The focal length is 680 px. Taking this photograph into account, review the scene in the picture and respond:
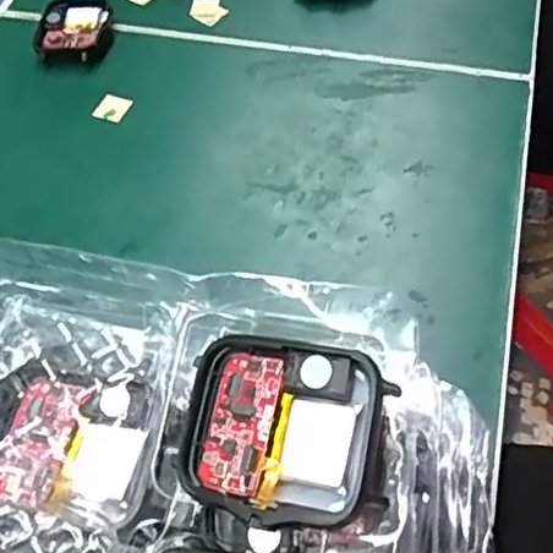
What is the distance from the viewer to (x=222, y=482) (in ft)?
0.503

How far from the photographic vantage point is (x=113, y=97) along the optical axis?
1.140 ft

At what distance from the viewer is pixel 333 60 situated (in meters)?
0.346

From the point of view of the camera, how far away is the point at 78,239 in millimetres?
315

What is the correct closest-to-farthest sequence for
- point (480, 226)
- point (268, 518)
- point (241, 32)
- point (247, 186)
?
point (268, 518) → point (480, 226) → point (247, 186) → point (241, 32)

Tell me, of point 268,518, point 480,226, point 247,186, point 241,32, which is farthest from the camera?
point 241,32

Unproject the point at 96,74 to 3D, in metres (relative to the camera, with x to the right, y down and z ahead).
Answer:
(-0.095, -0.107, 0.359)

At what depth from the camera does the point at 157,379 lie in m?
0.177

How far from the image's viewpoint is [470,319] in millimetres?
268

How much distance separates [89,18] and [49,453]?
27.3 cm

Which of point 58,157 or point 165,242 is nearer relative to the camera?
point 165,242

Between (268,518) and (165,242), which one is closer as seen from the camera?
(268,518)

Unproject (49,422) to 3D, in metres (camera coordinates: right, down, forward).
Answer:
(-0.056, 0.036, 0.176)

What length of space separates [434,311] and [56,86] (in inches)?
9.00

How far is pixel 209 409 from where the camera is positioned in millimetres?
161

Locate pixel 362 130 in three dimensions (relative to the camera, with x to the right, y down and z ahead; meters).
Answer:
(0.041, -0.070, 0.323)

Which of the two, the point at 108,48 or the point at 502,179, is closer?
the point at 502,179

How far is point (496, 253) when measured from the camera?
27.8 cm

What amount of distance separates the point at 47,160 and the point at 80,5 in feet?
0.327

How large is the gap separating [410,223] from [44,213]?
169mm

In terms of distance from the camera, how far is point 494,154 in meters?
0.311

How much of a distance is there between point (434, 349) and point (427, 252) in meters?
0.042

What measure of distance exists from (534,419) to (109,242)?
0.830 metres
